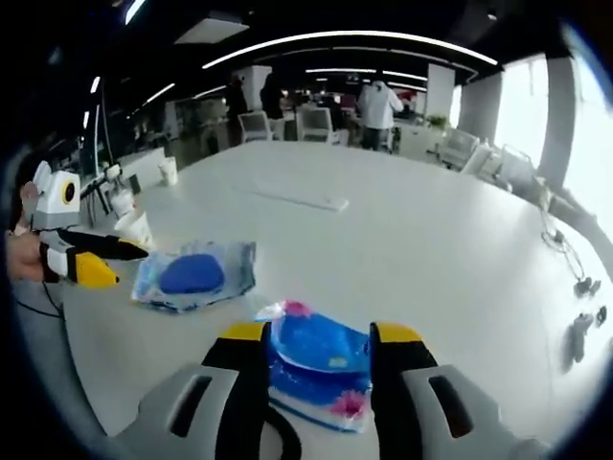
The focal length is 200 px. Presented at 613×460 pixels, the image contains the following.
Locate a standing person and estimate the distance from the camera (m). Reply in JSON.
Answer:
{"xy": [381, 102], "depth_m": 2.030}

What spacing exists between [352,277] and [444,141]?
3.007 m

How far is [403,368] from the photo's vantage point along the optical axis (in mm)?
60

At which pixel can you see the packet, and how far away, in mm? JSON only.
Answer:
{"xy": [316, 356], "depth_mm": 164}

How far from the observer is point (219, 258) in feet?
0.950

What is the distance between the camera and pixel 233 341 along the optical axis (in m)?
0.077

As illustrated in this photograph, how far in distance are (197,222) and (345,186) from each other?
1.214 feet

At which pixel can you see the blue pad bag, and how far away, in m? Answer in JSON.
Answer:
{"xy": [196, 276], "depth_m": 0.249}

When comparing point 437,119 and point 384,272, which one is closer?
point 384,272

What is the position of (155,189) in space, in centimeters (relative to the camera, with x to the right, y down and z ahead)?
(-60.0, -16.6, 56.6)

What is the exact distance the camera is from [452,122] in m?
3.782

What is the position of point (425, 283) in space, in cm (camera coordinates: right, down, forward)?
(15.9, 7.2, 26.0)

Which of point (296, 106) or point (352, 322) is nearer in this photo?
point (352, 322)

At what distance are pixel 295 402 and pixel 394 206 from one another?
16.46 inches

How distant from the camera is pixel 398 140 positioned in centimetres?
249.6

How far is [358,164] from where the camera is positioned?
2.240ft

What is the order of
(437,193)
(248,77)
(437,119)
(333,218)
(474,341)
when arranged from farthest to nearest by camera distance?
(248,77) → (437,119) → (437,193) → (333,218) → (474,341)

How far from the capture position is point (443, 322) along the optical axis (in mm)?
204

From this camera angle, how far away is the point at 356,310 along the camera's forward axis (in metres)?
0.229

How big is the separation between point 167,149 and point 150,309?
202.38 inches
